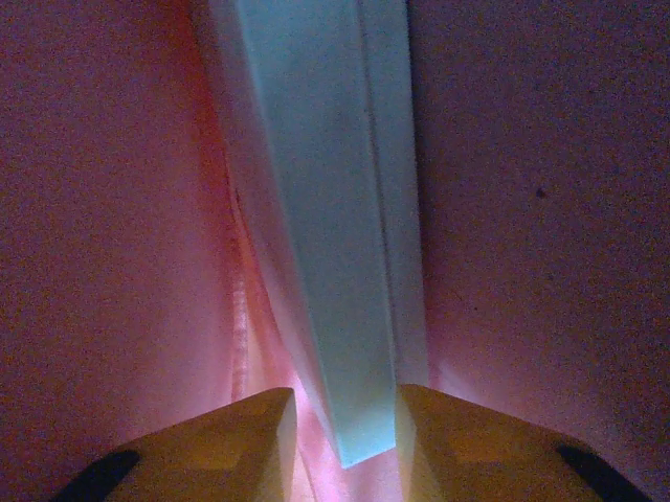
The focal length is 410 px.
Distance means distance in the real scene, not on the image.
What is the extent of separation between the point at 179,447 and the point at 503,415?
5.6 cm

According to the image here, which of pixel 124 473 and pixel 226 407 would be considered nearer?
pixel 124 473

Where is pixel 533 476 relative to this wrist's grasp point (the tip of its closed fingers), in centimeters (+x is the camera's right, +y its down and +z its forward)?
(2.5, -0.4, -3.6)

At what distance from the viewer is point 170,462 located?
0.061 metres

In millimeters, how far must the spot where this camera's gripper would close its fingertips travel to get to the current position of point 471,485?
42

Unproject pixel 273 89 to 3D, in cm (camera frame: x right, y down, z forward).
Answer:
(-0.9, -2.5, 6.3)

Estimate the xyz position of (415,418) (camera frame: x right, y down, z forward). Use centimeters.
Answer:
(1.4, 2.9, 7.3)

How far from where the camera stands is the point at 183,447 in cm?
6.7

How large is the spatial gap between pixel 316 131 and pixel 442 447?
0.177 ft

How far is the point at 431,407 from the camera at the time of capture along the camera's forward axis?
7.7cm

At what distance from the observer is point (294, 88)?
64mm

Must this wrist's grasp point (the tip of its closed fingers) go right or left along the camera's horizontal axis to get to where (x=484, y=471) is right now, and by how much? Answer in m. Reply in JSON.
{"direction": "right", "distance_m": 0.019}

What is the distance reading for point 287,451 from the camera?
0.264 feet

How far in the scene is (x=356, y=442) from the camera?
0.108 m

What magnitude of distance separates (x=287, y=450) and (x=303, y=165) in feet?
0.178

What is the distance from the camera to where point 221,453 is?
0.217 ft

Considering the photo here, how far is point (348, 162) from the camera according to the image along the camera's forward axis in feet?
0.236

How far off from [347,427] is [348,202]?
60 millimetres

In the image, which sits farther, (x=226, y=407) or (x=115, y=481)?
(x=226, y=407)

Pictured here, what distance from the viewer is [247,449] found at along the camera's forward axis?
0.065 m

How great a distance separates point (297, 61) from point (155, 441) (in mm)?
64

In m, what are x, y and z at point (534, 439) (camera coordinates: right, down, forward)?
(0.031, 0.029, 0.065)

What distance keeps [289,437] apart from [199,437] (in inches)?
0.79
